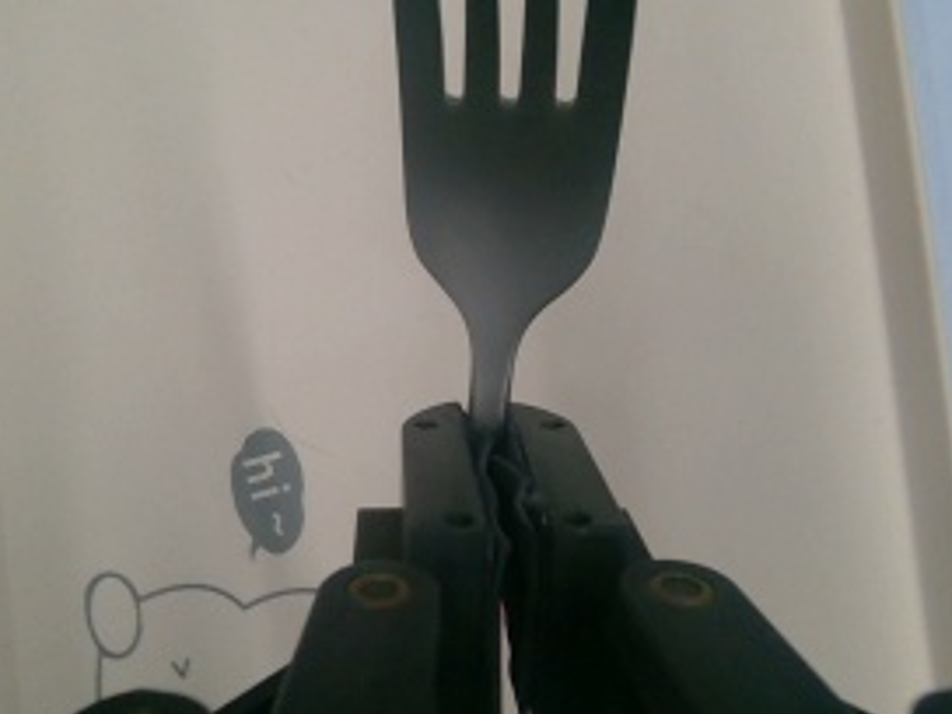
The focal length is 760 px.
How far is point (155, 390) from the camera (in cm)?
19.8
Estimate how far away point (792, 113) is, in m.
0.211
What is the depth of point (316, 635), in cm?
6.5
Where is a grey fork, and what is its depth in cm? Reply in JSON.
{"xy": [512, 159], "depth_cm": 10.0}
